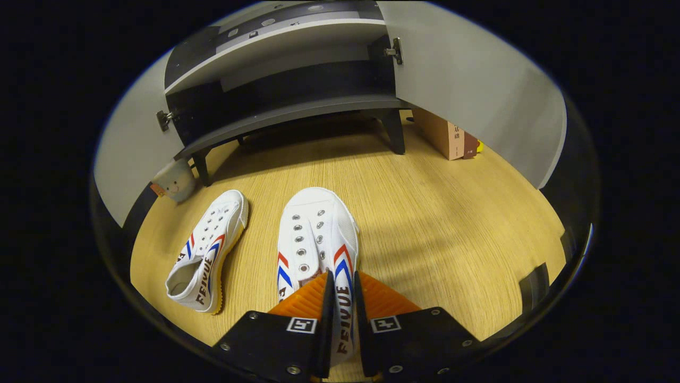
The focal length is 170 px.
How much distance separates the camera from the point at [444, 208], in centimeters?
~20.0 centimeters.
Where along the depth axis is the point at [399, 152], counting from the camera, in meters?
~0.305 meters.
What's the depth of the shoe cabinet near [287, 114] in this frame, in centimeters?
~22.6 centimeters.
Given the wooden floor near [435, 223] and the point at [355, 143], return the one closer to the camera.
The wooden floor near [435, 223].
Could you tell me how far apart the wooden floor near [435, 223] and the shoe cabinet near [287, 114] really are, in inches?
~10.9 inches.
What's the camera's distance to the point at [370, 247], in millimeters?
~179 millimeters.
